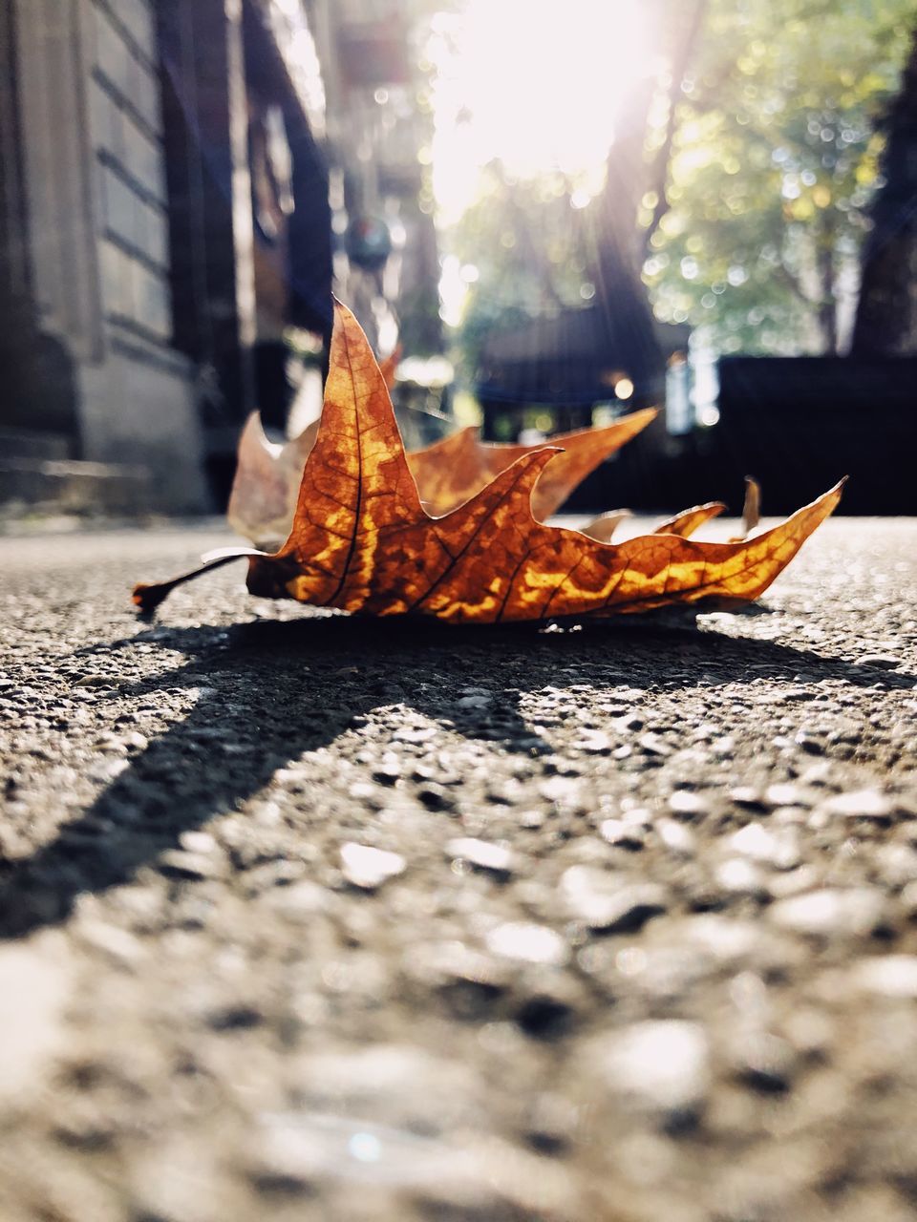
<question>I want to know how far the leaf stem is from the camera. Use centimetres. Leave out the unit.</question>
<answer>25.2</answer>
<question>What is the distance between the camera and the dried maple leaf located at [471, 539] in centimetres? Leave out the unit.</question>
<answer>22.5</answer>
